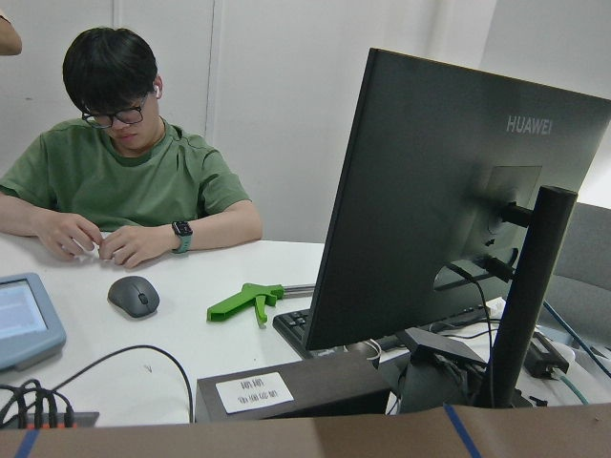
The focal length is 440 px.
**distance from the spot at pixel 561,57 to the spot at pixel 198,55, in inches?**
60.0

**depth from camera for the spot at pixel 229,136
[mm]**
2196

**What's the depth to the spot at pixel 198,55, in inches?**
80.2

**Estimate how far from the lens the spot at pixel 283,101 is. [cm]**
219.3

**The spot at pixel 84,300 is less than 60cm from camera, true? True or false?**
False.

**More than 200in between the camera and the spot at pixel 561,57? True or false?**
False.

